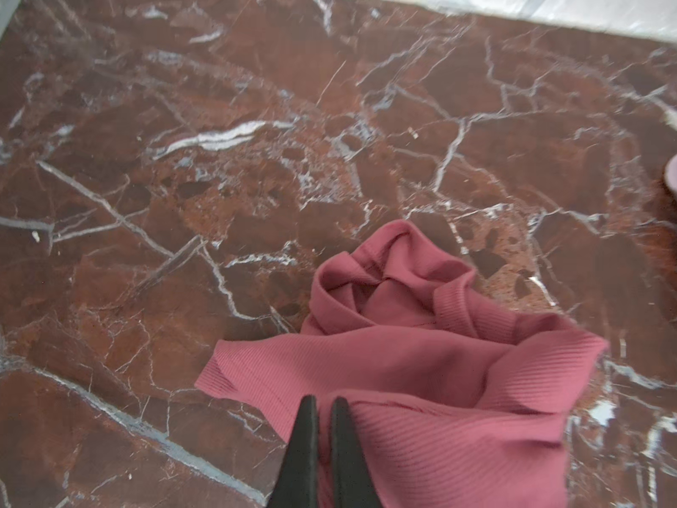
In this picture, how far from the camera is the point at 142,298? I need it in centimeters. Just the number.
21.1
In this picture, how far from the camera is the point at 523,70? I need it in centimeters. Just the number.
30.1
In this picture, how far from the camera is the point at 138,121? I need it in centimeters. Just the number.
24.9
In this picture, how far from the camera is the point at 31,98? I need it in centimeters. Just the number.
24.6
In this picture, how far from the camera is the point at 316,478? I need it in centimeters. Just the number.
6.5
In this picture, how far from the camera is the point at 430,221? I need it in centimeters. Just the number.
24.8
